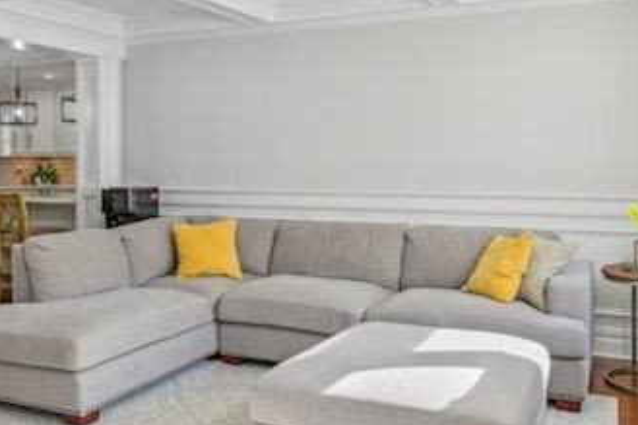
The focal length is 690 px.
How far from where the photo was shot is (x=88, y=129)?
6.27 m

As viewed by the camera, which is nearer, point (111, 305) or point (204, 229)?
point (111, 305)

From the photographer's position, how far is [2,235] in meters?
6.39

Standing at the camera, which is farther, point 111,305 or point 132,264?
point 132,264

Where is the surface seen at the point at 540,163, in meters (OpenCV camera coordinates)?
(1.53, -0.34, 4.69)

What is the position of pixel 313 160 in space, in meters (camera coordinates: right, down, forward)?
(-0.04, -0.43, 5.53)

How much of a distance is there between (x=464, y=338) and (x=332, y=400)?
2.82 ft

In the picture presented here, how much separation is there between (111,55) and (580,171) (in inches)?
164

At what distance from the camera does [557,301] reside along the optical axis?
3.78 metres

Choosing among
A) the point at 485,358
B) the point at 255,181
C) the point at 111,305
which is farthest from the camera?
the point at 255,181

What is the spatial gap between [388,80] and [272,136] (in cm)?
113

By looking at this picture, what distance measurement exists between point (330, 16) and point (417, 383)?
3417mm

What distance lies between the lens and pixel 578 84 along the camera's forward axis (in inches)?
179

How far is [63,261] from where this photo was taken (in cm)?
420

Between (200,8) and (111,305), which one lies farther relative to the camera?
(200,8)

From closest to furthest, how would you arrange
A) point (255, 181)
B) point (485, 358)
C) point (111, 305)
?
point (485, 358), point (111, 305), point (255, 181)

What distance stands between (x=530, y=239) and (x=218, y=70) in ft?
10.3

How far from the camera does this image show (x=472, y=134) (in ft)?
16.0

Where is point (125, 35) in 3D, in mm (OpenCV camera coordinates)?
(-1757, -1608, 6163)

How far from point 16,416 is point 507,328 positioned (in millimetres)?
2535

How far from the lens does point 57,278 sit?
413 centimetres

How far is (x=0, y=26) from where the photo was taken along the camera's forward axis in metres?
5.15

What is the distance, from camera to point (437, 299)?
3.99 m
